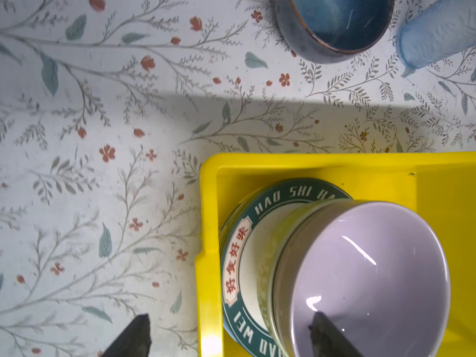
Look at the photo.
Would someone who claims the yellow bin seen at (452, 187) lies left of the image centre be mistaken? Format: JSON
Answer: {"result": "yes"}
With col = int(2 * x / width), which index would the yellow bin seen at (452, 187) get, column 1 or column 0? Format: JSON
Answer: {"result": "column 1"}
In an upside-down mirrored copy of this picture, flipped only top to bottom, which half holds the part of the blue bowl seen at (332, 20): right or left? Format: JSON
Answer: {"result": "right"}
